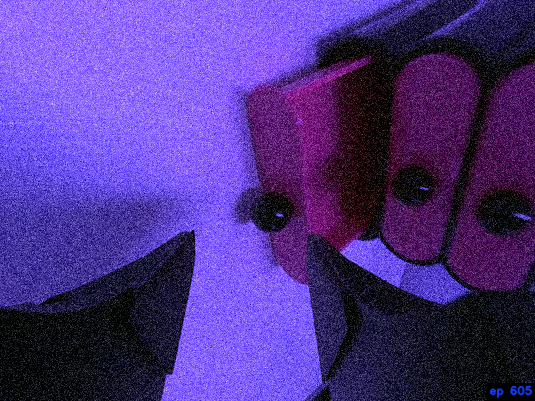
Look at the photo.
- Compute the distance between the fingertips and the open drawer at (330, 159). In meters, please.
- 0.177 meters
